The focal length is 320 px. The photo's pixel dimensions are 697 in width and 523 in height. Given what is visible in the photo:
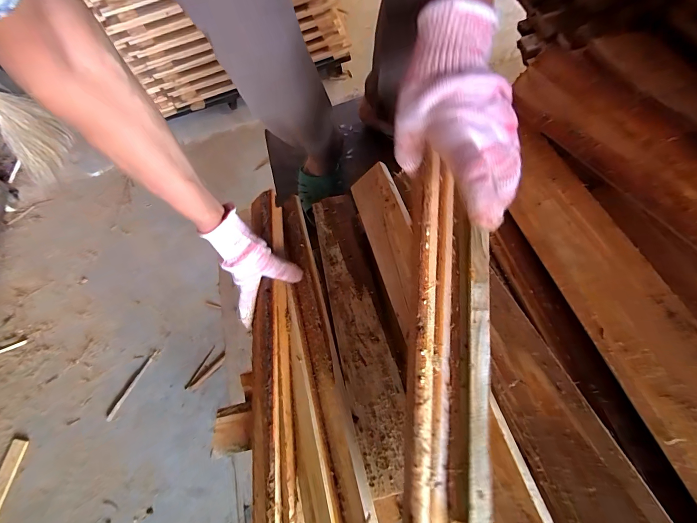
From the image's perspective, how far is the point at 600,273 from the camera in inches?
11.99

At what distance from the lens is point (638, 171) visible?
0.975 ft

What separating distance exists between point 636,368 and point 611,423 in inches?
2.08

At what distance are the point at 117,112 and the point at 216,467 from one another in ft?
4.26

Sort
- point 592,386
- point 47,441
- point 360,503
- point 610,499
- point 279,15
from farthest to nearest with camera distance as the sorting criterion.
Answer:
point 47,441 → point 279,15 → point 360,503 → point 592,386 → point 610,499

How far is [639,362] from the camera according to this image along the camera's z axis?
0.27 metres

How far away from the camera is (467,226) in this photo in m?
0.29

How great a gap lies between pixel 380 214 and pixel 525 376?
269mm

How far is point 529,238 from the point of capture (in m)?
0.35

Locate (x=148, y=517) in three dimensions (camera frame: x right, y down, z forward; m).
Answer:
(-0.700, 0.900, 1.127)

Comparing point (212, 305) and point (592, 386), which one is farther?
point (212, 305)

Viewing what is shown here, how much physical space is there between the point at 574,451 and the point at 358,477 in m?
0.21

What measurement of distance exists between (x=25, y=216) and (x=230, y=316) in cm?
169.6

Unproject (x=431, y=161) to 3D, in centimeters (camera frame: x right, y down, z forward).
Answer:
(7.7, -9.2, 29.6)

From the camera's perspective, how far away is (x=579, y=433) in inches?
10.92

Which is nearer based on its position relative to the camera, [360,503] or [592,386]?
[592,386]

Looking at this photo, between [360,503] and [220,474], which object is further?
[220,474]

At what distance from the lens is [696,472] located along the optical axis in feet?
0.78

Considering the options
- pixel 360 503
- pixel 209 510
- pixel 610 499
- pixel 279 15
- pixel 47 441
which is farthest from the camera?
pixel 47 441

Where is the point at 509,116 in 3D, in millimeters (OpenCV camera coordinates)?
(136, -122, 271)

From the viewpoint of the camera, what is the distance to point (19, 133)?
169.6cm

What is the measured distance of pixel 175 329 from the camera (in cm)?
141.7

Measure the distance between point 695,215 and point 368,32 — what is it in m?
2.31
